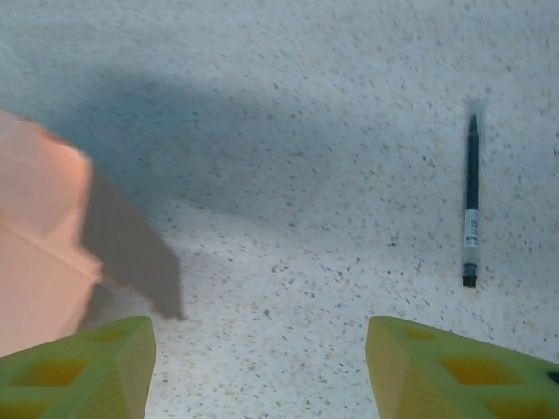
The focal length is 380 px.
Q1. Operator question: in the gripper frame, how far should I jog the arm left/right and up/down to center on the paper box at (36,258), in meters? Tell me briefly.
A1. You'd move 0.157 m left and 0.086 m down.

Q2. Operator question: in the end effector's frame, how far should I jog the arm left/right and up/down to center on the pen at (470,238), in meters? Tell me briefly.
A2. Move the gripper 0.142 m right and 0.064 m down.

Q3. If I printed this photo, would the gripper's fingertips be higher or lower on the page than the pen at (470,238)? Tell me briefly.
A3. The gripper's fingertips are lower in the photo.

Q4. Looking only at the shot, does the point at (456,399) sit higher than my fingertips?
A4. No.

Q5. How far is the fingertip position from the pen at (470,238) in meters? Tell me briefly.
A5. That's about 0.211 m.

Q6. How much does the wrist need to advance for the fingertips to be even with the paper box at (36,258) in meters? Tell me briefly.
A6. Approx. 0.149 m.

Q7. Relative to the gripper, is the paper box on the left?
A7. Yes.

